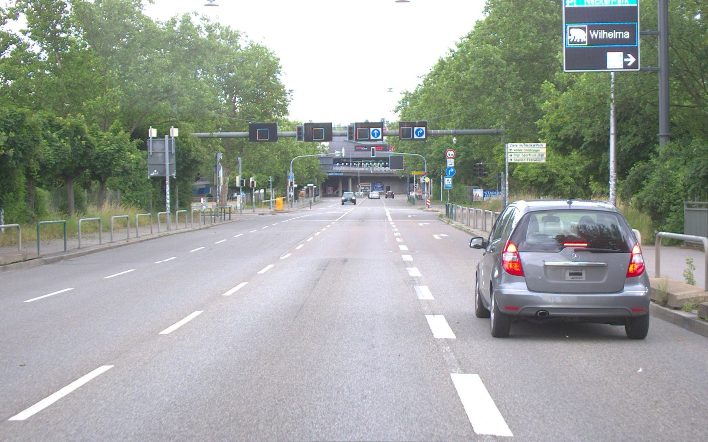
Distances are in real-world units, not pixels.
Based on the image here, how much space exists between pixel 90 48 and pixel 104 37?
2.06 m

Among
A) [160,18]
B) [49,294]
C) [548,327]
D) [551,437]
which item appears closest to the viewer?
[551,437]

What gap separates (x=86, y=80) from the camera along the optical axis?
69.6m

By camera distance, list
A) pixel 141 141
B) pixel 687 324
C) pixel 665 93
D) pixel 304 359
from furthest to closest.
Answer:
pixel 141 141, pixel 665 93, pixel 687 324, pixel 304 359

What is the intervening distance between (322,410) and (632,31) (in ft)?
107

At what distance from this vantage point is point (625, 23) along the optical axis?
3973 centimetres

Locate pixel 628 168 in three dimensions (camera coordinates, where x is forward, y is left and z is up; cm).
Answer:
(4542, -997, 173)

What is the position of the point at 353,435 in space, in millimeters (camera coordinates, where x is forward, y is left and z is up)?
(8405, -9, -1445)

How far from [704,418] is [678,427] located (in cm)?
49

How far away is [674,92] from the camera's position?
39.8 meters

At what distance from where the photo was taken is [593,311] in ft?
42.9

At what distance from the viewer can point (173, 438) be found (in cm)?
816

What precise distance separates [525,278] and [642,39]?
28.1m

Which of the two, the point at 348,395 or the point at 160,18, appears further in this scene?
the point at 160,18

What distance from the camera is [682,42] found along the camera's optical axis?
40.9 meters

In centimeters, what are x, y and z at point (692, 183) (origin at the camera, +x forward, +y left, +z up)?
(3446, -930, 90)

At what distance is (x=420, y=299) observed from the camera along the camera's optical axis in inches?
781

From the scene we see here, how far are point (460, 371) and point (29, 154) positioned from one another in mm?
31626

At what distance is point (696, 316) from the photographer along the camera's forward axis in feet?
51.7

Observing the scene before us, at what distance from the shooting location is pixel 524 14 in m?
73.4

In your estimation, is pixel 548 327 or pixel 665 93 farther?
pixel 665 93

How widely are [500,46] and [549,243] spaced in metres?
59.3

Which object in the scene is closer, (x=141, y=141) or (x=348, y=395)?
(x=348, y=395)
